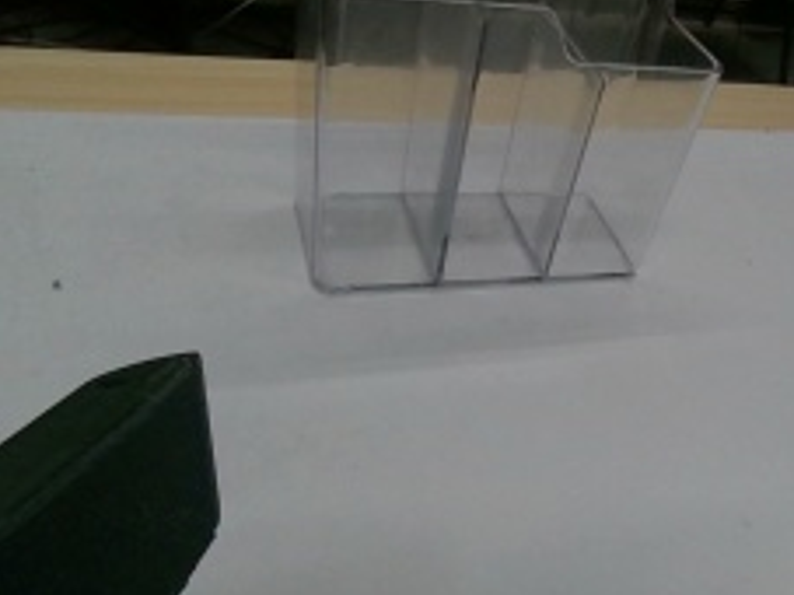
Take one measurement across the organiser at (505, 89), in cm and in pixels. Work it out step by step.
Actual size: about 12.5 cm
Edges: (306, 124), (697, 124)
Apparent size = 697 - 306 = 391 px
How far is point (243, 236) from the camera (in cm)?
27.2
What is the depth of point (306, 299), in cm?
25.6
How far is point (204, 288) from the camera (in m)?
0.25
